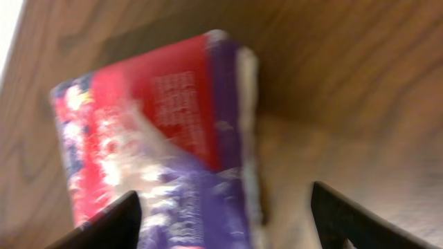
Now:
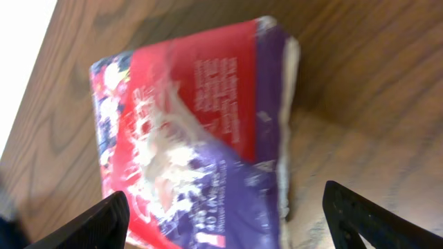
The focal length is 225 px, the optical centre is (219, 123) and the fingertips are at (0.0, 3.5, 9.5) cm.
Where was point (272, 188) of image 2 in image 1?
[238, 195]
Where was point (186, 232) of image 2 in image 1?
[162, 246]
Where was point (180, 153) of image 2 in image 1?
[149, 169]
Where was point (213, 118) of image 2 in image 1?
[176, 131]
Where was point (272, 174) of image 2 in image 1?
[237, 181]
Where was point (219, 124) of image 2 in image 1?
[183, 136]
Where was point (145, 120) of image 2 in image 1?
[109, 140]
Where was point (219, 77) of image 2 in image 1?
[177, 91]
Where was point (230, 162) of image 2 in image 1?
[200, 172]
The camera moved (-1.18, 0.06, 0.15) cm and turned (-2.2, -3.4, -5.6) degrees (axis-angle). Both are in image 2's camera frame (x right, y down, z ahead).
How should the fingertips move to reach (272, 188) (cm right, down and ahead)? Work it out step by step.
In image 1: (238, 195)
Lens distortion: small
Corrected for the turn = (238, 195) rotated by (2.2, 3.4, 5.6) degrees = (245, 188)
Disparity in x = 245 − 272 = -27 px
Pixels from centre = 245 − 219 = 26 px
Depth = (focal length × move right − pixels from centre × move ahead) / disparity = (225 × (-1.18) − 26 × 0.15) / (-27) = (-265.5 − 3.9) / (-27) = -269.4 / (-27) = 10.0 cm
Right of the camera = (x − centre x) × depth / focal length = (272 − 219) × 10.0 / 225 = 2.4 cm
Down from the camera = (y − centre y) × depth / focal length = (188 − 123) × 10.0 / 225 = 2.9 cm
From the fingertips = (right, down, depth) − fingertips = (2.4, 2.9, 10.0) − (0.0, 3.5, 9.5) = (2.4, -0.6, 0.5) cm
Between the fingers? maybe
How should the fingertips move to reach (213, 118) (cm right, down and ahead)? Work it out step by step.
In image 1: (176, 131)
Lens distortion: small
Corrected for the turn = (176, 131) rotated by (2.2, 3.4, 5.6) degrees = (190, 119)
Disparity in x = 190 − 213 = -23 px
Pixels from centre = 190 − 219 = -29 px
Depth = (focal length × move right − pixels from centre × move ahead) / disparity = (225 × (-1.18) − (-29) × 0.15) / (-23) = (-265.5 − (-4.35)) / (-23) = -261.15 / (-23) = 11.4 cm
Right of the camera = (x − centre x) × depth / focal length = (213 − 219) × 11.4 / 225 = -0.3 cm
Down from the camera = (y − centre y) × depth / focal length = (118 − 123) × 11.4 / 225 = -0.3 cm
From the fingertips = (right, down, depth) − fingertips = (-0.3, -0.3, 11.4) − (0.0, 3.5, 9.5) = (-0.3, -3.8, 1.9) cm
Between the fingers? no
